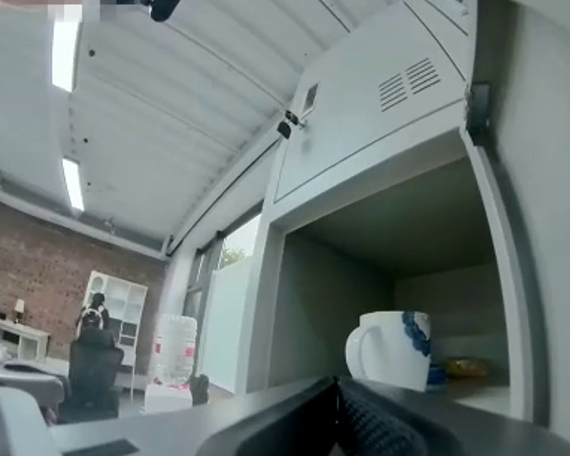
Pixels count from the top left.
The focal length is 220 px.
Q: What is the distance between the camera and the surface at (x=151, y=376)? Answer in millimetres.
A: 3365
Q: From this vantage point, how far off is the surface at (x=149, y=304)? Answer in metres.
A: 3.858
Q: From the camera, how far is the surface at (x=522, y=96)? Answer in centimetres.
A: 6.1
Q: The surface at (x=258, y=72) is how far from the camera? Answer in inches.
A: 60.1
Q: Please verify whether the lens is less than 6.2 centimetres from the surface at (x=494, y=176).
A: no
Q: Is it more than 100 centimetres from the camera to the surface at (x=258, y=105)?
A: yes
